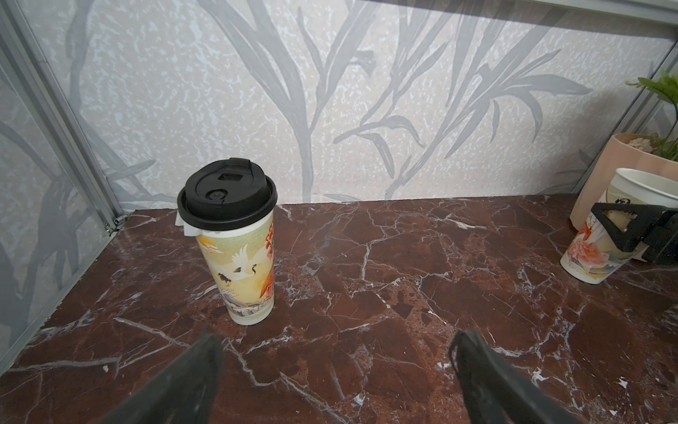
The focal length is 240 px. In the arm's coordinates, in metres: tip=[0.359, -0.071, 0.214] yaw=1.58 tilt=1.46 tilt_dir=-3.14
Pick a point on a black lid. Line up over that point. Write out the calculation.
Black lid: at (227, 198)
Going straight down, the gripper lands: below the picture
Error right in the picture: about -0.097 m
Error up in the picture: about 0.130 m
Picture right, in the arm's axes = (cos(yaw), sin(yaw)) = (cos(1.58), sin(1.58)) = (-0.009, 1.000)
Picture up, in the arm's axes = (-sin(yaw), cos(yaw)) = (-1.000, -0.009)
Move = error right * picture right + error up * picture up = -0.097 * (-0.009, 1.000) + 0.130 * (-1.000, -0.009) = (-0.129, -0.098) m
Target = tip + move = (0.359, -0.071) + (-0.129, -0.098) = (0.230, -0.169) m
Length of the move = sqrt((-0.129)^2 + (-0.098)^2) = 0.162 m
Lined up to begin with (within 0.02 m)? 0.162 >= 0.02, so no
